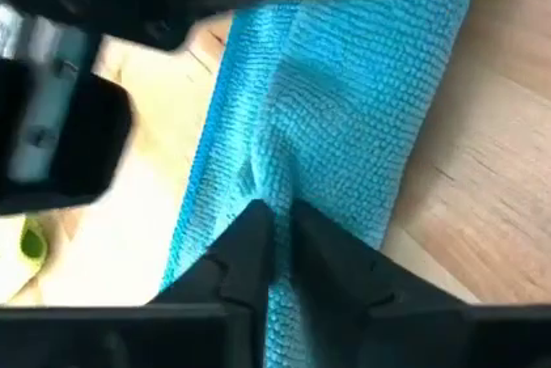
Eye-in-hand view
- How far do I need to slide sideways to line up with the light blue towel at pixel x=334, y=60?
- That's 0.013 m to the right.
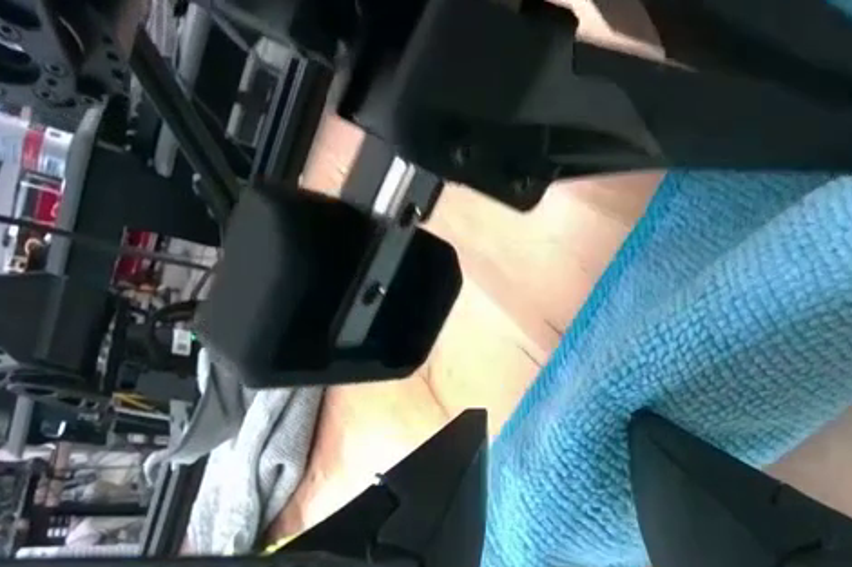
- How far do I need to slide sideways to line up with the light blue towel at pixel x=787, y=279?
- That's 0.035 m to the right.
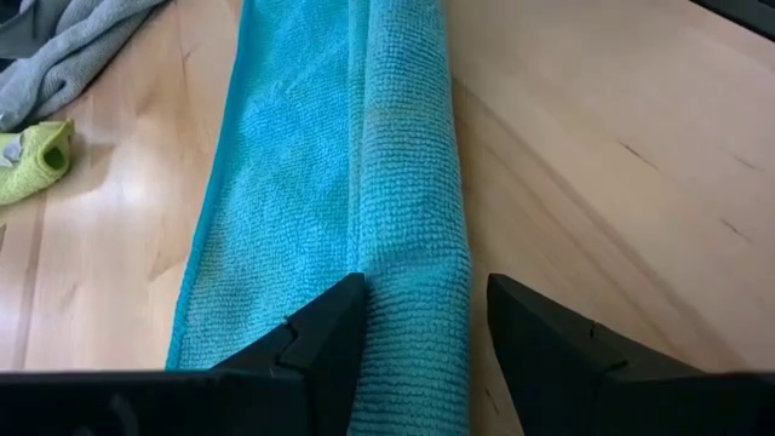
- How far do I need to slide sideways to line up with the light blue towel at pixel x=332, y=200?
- That's 0.031 m to the left.
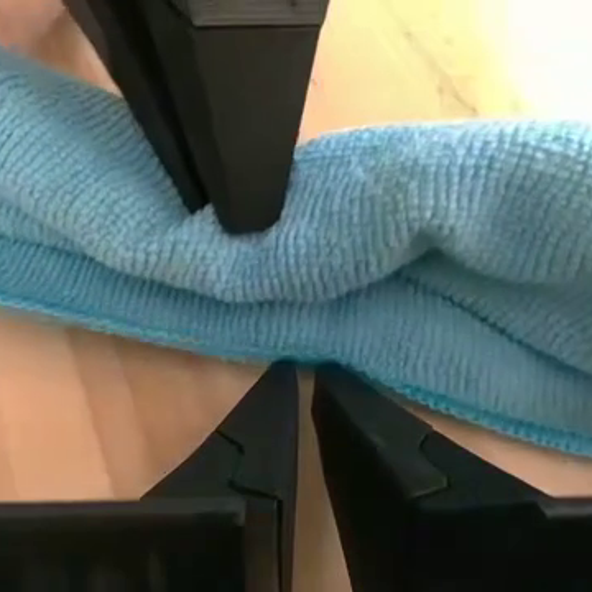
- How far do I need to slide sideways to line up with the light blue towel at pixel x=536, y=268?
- That's 0.036 m to the right.
